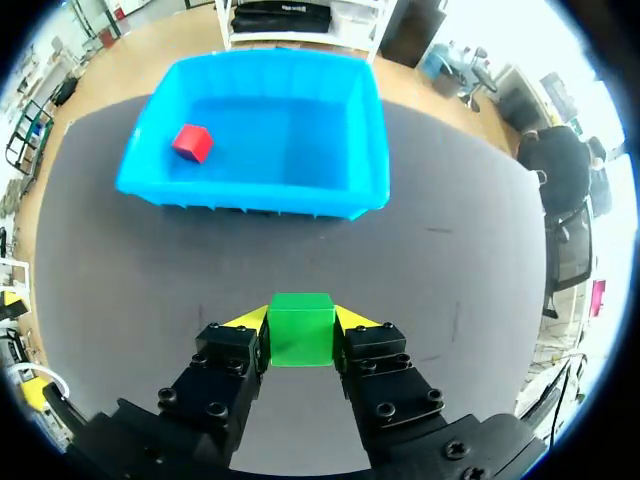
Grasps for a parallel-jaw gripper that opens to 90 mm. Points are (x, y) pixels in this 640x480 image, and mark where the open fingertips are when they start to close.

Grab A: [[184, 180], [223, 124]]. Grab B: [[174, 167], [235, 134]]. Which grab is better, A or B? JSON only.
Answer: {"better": "A", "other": "blocked"}

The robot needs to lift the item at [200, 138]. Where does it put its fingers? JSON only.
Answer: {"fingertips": [[183, 177], [207, 123]]}

